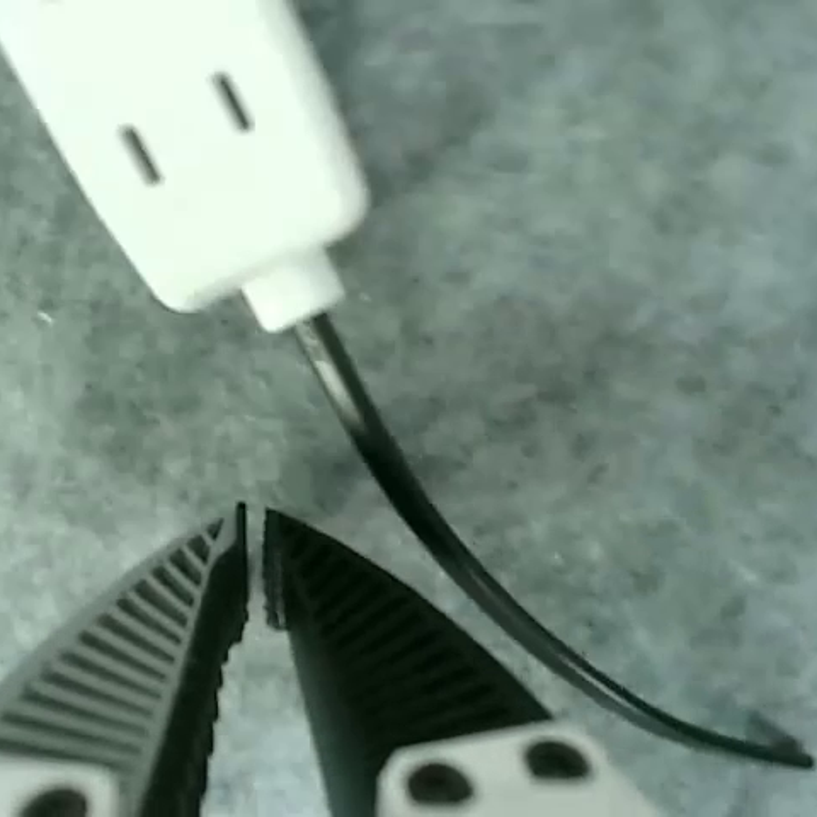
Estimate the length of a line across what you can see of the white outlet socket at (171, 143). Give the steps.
Physical span: about 3.1 cm
Edge pixels: (84, 193), (318, 59)
Span in the image = sqrt((318 - 84)^2 + (193 - 59)^2) = 270 px
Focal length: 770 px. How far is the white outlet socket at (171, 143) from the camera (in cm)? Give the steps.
Depth = focal length * physical span / span in the image = 770 * 3.1 / 270 = 8.8 cm
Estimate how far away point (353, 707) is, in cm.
8.0
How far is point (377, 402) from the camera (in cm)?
11.9
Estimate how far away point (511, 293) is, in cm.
11.2
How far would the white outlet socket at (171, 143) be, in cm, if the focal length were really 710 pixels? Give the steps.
Depth = focal length * physical span / span in the image = 710 * 3.1 / 270 = 8.2 cm
